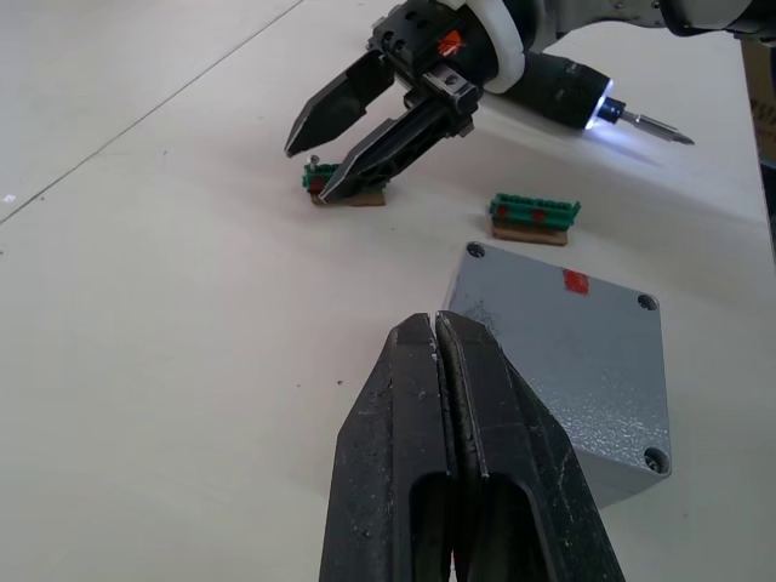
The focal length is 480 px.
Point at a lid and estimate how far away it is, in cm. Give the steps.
Pixel: (571, 327)
Edges: (509, 251), (671, 461)
Size in the image = √((671 - 509)² + (461 - 251)²) = 265 px
Real size ≈ 8.8 cm
Depth = focal length · real size / size in the image = 480 · 8.8 / 265 = 15.9 cm
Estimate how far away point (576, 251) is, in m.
0.269
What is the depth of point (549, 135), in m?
0.334
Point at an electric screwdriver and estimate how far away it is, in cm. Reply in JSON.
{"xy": [576, 97], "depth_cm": 31.9}
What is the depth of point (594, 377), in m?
0.156
